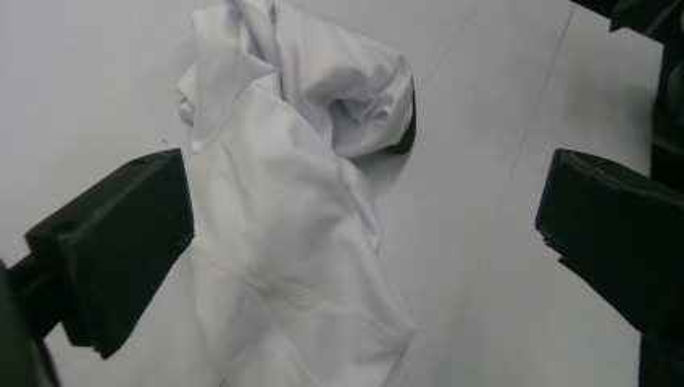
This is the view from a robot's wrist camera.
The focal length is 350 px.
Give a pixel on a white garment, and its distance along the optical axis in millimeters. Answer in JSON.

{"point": [299, 210], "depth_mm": 159}

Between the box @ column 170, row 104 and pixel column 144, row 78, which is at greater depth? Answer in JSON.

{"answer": null}

